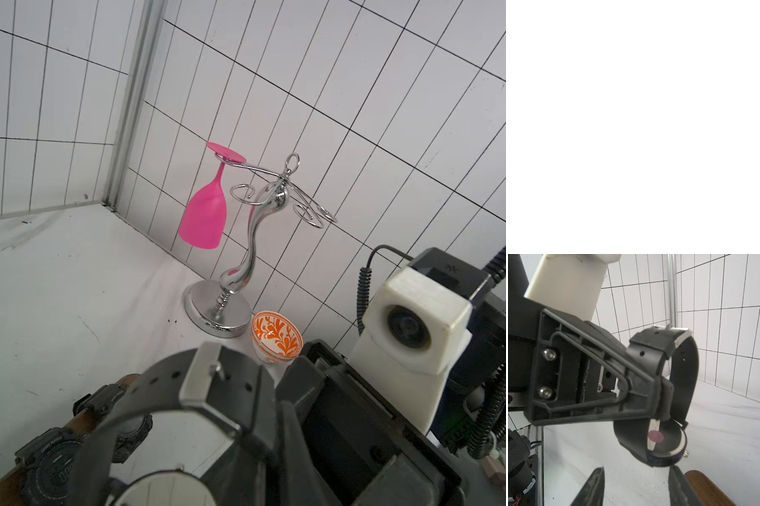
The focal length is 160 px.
Which is further off, the surface at (641,324) or the surface at (676,279)?
The surface at (641,324)
What is the distance between the camera and the surface at (663,255)?
59.2 centimetres
What distance is the surface at (743,406) from the camera at?
39.1 centimetres
